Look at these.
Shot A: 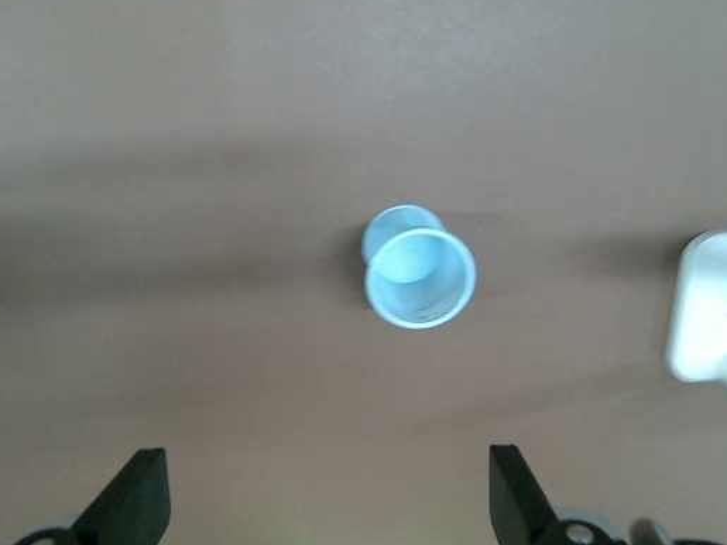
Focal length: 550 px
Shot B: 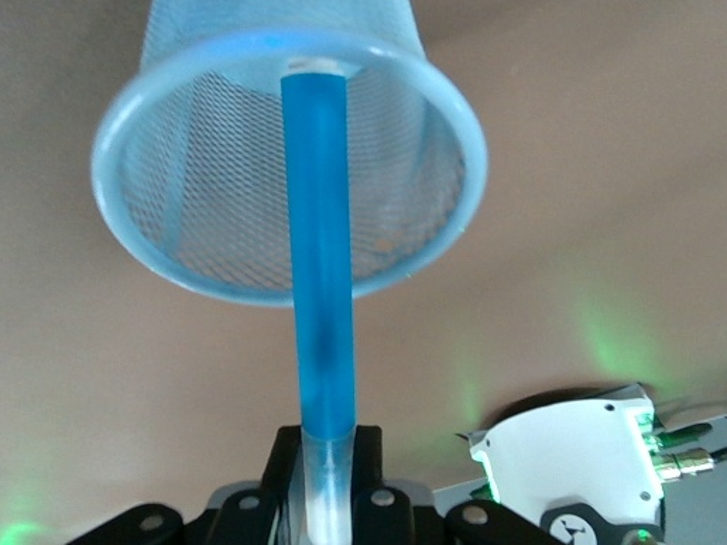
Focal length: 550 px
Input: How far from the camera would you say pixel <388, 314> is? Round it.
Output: 0.36 m
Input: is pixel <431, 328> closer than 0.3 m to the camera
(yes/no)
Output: No
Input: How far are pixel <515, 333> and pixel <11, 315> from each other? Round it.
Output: 0.33 m
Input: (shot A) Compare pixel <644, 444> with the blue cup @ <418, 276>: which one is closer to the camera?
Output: The blue cup @ <418, 276>
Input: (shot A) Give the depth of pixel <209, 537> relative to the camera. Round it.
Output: 0.65 m
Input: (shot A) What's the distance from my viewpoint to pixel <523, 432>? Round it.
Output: 0.63 m
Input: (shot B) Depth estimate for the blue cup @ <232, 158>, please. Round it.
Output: 0.17 m
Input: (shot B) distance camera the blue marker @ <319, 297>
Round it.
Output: 0.13 m
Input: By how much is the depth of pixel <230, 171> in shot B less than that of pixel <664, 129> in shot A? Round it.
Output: 0.36 m
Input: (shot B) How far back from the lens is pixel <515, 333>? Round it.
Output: 0.40 m
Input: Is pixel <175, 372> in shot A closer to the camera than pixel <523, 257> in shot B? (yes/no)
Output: No
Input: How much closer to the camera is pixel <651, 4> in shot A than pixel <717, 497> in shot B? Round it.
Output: 0.12 m
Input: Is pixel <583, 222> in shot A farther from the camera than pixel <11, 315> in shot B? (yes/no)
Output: Yes
